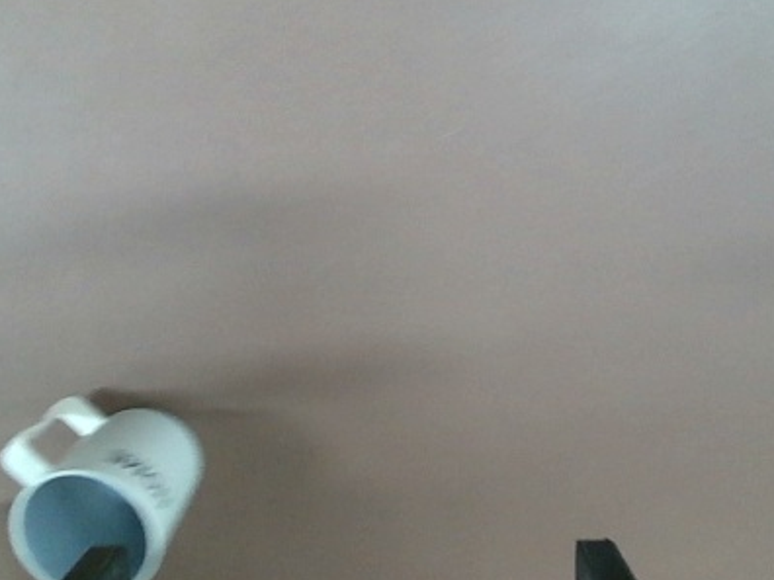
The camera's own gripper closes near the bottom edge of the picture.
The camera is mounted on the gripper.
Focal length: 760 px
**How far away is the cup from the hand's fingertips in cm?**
About 29.1 cm

